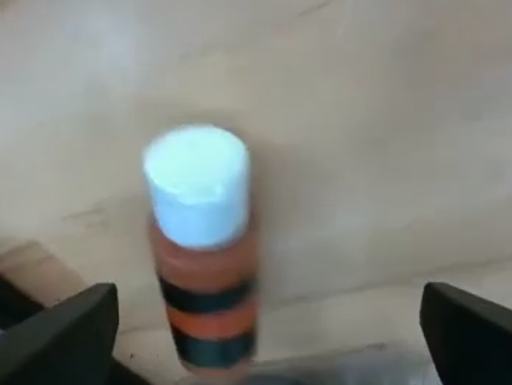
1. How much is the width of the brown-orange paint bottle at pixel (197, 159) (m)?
Around 0.032 metres.
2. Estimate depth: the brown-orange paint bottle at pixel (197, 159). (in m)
Around 0.127 metres.
